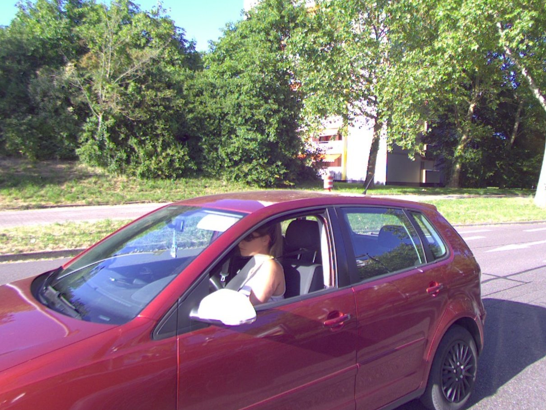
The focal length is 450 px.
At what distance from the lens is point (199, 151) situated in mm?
22532

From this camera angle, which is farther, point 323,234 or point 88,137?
point 88,137

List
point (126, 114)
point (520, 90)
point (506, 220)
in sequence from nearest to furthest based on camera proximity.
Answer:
point (506, 220), point (126, 114), point (520, 90)

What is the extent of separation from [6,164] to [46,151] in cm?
170

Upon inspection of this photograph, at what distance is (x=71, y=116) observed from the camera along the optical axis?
19.5 m

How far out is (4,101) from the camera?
751 inches

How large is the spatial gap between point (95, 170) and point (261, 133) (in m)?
7.74

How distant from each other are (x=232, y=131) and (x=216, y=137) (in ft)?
2.93

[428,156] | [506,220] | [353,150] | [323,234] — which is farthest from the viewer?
[353,150]

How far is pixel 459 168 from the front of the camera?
35.0m

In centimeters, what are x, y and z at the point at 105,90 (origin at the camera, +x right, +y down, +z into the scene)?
(-723, -474, 1944)

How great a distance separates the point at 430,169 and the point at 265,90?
3174cm

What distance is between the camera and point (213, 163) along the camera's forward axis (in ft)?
72.4

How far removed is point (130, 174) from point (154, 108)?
126 inches

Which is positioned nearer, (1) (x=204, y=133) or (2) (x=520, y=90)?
(1) (x=204, y=133)

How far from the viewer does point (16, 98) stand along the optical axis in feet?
64.5

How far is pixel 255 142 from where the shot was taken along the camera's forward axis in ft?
71.5

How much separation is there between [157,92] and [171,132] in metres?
1.95

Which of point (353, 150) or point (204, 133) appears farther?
point (353, 150)

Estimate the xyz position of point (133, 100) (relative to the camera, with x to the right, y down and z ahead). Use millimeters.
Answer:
(-6200, -4466, 20014)

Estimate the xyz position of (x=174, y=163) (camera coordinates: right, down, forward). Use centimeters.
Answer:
(-448, -184, 2058)

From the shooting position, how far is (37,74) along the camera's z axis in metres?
21.0

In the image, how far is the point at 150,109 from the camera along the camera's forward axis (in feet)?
70.4
